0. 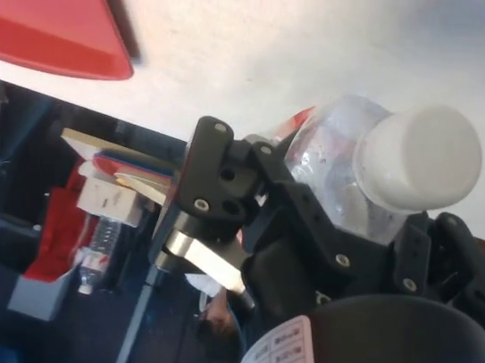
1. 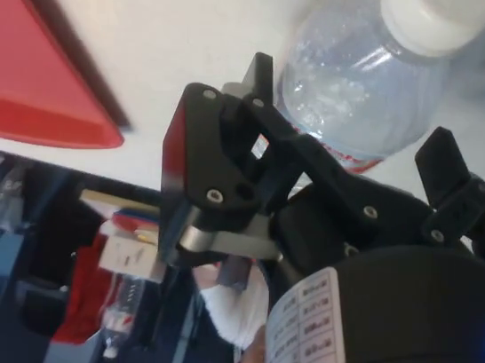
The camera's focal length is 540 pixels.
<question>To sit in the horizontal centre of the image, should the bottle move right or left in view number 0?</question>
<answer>right</answer>
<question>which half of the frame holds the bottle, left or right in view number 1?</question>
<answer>left</answer>
